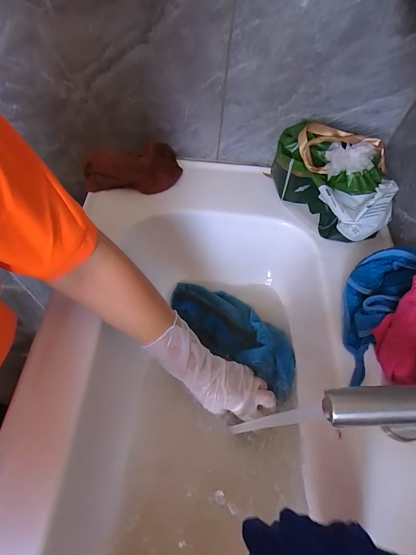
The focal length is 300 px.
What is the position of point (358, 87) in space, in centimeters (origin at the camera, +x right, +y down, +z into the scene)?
(21.0, -26.5, 41.4)

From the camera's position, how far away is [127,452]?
0.382m

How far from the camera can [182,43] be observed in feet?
1.267

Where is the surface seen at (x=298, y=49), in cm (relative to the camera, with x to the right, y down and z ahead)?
(11.7, -29.7, 38.6)

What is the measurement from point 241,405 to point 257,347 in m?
0.096

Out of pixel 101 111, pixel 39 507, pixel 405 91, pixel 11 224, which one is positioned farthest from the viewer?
pixel 101 111

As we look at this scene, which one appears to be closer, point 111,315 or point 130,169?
point 111,315

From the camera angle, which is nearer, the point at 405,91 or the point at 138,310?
the point at 138,310

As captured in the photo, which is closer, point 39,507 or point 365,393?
point 365,393

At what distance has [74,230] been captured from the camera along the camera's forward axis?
10.24 inches

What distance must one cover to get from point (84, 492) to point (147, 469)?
0.241ft

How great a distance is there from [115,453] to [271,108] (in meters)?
0.532

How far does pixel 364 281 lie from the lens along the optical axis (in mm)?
380

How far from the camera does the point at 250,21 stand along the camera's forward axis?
0.365 meters

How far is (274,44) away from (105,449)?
56.2cm

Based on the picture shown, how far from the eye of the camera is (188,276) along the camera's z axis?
21.10 inches

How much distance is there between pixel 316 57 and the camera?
1.271ft

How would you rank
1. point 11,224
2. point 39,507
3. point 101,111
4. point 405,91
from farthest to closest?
point 101,111 → point 405,91 → point 39,507 → point 11,224

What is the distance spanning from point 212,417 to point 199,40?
49.9 cm

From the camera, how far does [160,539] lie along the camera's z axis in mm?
331

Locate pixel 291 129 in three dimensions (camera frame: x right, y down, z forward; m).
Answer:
(0.128, -0.228, 0.456)

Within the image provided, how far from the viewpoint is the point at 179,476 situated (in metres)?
0.377

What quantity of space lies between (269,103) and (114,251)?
0.334m
